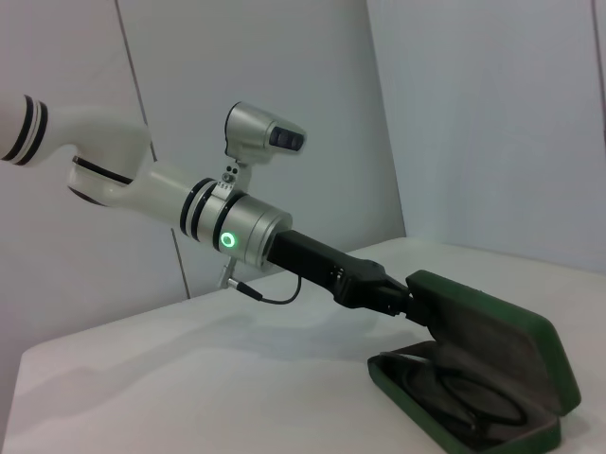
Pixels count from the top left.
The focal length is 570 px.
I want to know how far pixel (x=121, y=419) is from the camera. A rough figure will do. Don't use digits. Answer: fifty-one centimetres
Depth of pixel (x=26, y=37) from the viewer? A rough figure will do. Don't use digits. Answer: seventy-one centimetres
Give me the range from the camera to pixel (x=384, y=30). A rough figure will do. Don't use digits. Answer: eighty-six centimetres
